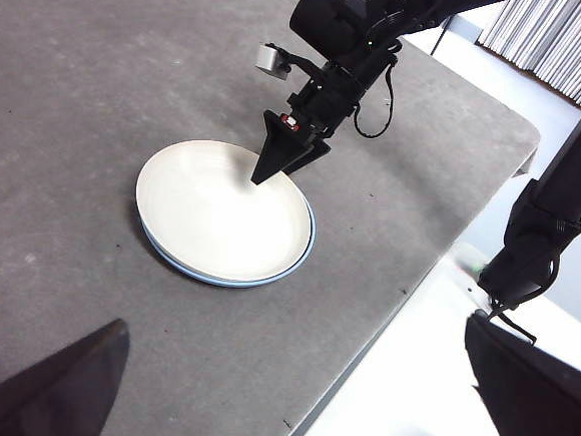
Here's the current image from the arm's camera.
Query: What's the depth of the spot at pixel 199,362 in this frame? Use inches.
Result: 16.7 in.
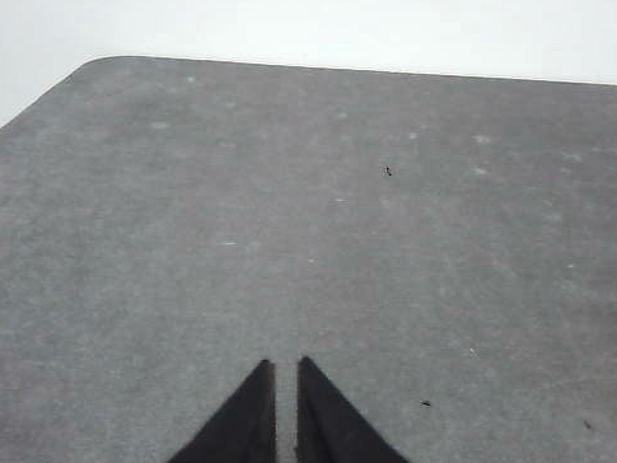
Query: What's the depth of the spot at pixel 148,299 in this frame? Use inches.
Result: 12.9 in.
